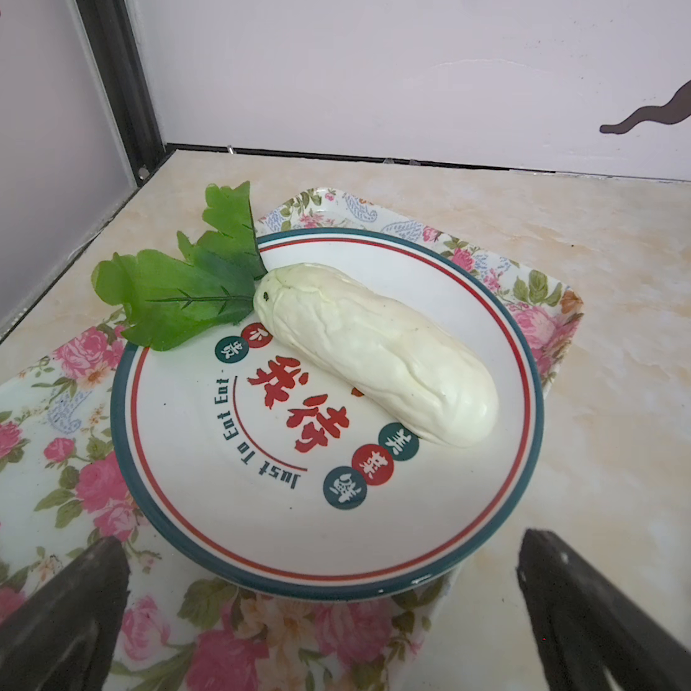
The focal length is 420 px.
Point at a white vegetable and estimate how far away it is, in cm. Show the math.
Location: (357, 333)
Edges: (270, 272), (493, 425)
Apparent size = sqrt((493 - 270)**2 + (425 - 272)**2) = 270 px
Real size ~ 12.0 cm
Distance = focal length * real size / apparent size = 420 * 12.0 / 270 = 18.7 cm
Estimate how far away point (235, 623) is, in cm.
15.1
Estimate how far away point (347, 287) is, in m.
0.194
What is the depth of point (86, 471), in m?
0.188
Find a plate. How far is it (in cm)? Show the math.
Location: (278, 477)
Edges: (248, 317), (452, 567)
Apparent size = sqrt((452 - 248)**2 + (567 - 317)**2) = 323 px
Real size ~ 15.1 cm
Distance = focal length * real size / apparent size = 420 * 15.1 / 323 = 19.6 cm
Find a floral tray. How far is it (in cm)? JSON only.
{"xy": [17, 485], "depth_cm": 18.5}
